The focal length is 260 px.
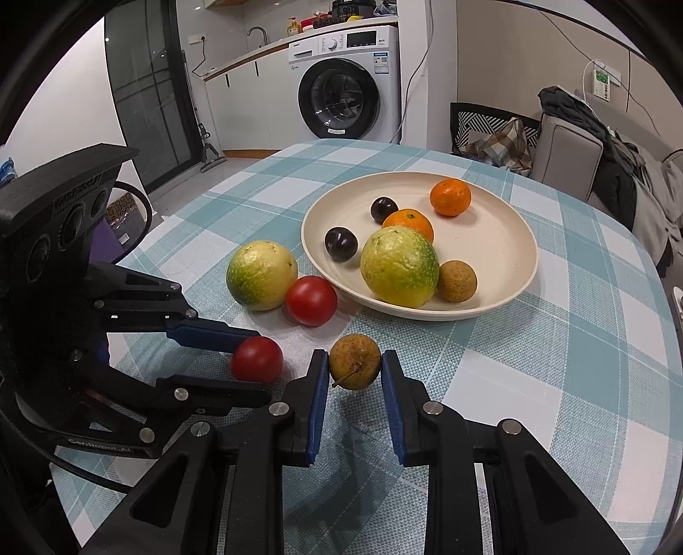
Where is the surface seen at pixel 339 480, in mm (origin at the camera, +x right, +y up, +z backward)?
(-7, -93, -109)

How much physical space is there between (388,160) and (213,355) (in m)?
0.359

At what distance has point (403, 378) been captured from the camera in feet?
0.318

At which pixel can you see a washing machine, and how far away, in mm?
(345,85), 1139 mm

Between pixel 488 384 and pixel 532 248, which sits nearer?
pixel 488 384

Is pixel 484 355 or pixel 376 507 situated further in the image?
pixel 484 355

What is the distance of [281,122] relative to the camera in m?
1.424

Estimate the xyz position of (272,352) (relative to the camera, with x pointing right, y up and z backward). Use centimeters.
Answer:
(-4.4, -3.1, -13.7)

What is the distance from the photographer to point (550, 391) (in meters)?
0.124

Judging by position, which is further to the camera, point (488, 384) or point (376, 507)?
point (488, 384)

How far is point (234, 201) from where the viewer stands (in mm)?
317

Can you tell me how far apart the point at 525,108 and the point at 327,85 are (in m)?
1.105

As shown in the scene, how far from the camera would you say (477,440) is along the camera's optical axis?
0.067 meters

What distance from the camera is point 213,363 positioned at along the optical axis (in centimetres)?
15.8

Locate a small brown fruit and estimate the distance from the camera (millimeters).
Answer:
(456,281), 155 millimeters

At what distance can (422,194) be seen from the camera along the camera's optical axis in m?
0.265

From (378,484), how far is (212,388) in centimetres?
9.4

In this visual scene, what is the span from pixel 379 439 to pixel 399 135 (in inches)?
50.24

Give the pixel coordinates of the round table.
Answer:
(576, 362)

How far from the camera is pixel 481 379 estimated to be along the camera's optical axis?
138 millimetres
